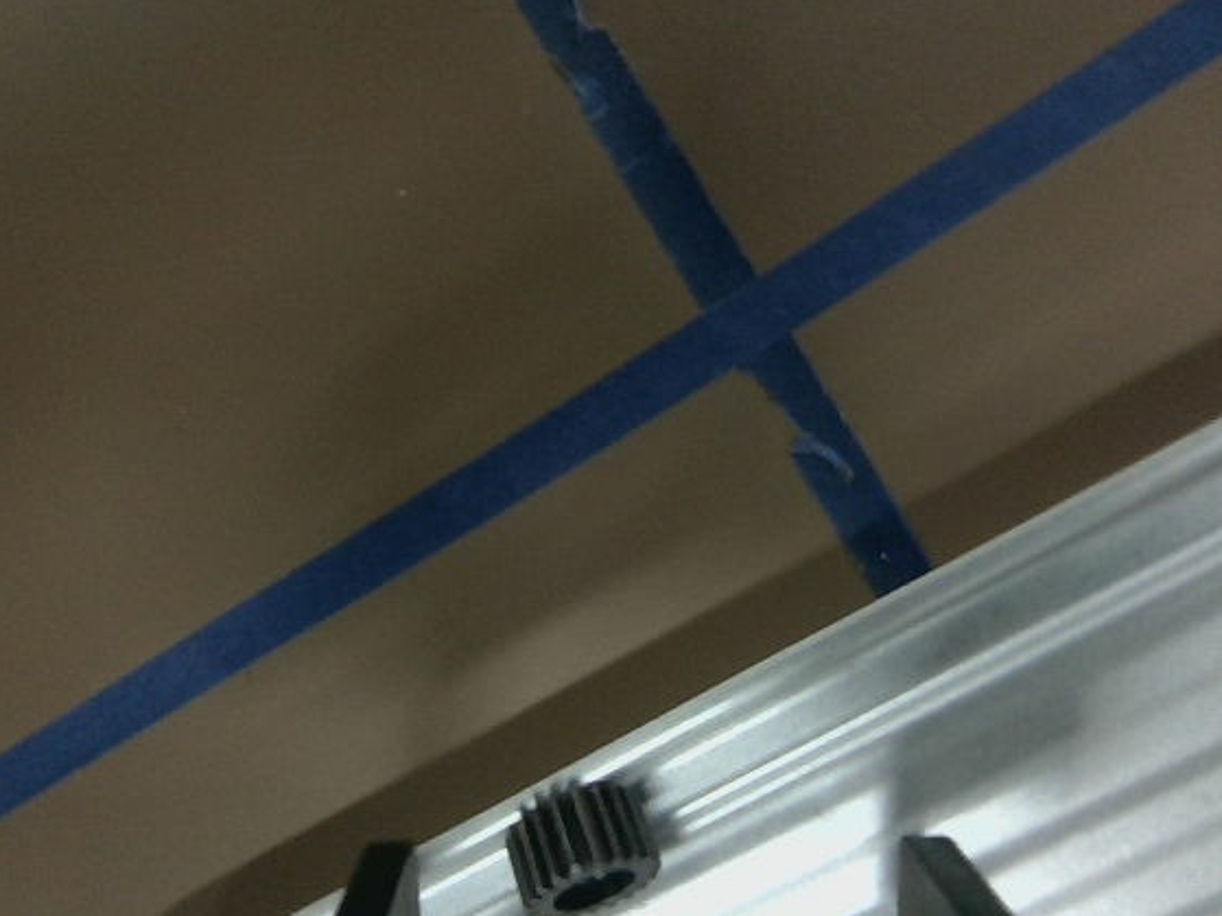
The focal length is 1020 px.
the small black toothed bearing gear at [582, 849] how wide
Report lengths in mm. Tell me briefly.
Measured across, the small black toothed bearing gear at [582, 849] comes to 20 millimeters.
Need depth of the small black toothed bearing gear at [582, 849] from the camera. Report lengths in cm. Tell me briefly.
The small black toothed bearing gear at [582, 849] is at a depth of 15 centimeters.
